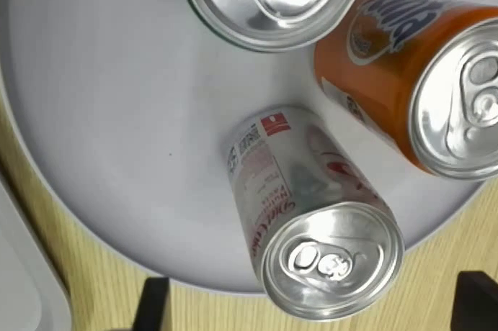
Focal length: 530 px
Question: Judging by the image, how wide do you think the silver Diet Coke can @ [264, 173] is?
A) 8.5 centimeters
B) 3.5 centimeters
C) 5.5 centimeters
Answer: C

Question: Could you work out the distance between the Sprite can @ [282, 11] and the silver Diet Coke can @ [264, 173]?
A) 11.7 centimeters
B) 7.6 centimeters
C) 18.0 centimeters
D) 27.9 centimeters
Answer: B

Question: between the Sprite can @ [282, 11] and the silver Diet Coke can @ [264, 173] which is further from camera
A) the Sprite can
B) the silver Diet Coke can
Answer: B

